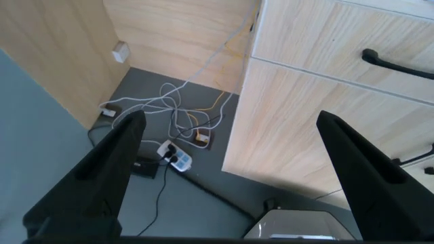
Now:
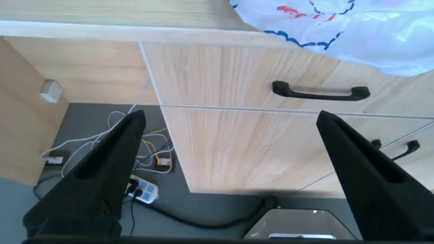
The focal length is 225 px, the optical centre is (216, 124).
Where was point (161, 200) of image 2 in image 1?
[191, 172]
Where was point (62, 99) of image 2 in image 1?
[127, 61]
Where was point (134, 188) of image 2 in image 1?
[171, 154]
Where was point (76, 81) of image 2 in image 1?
[143, 47]
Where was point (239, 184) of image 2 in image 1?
[273, 171]
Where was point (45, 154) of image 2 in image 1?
[102, 105]
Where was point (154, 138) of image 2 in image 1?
[198, 114]
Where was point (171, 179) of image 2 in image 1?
[206, 155]
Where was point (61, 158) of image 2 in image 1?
[114, 112]
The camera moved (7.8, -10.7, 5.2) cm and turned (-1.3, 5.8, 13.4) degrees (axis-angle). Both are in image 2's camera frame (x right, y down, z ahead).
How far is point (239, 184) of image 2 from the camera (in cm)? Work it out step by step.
In image 1: (273, 171)
Lens distortion: small
With the camera's turn undone = (273, 171) rotated by (1.3, -5.8, -13.4) degrees = (258, 153)
Disparity in y = 153 - 184 = -31 px
Pixels from centre = 153 - 124 = 29 px
Depth = (focal length × move down - pixels from centre × move ahead) / disparity = (225 × (-10.7) - 29 × 5.2) / (-31) = (-2407.5 - 150.8) / (-31) = -2558.3 / (-31) = 82.5 cm
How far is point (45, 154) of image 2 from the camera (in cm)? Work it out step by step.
In image 1: (102, 105)
Lens distortion: small
With the camera's turn undone = (102, 105) rotated by (1.3, -5.8, -13.4) degrees = (70, 130)
Disparity in x = 70 - 45 = 25 px
Pixels from centre = 70 - 216 = -146 px
Depth = (focal length × move right - pixels from centre × move ahead) / disparity = (225 × 7.8 - (-146) × 5.2) / 25 = (1755 - (-759.2)) / 25 = 2514.2 / 25 = 100.6 cm
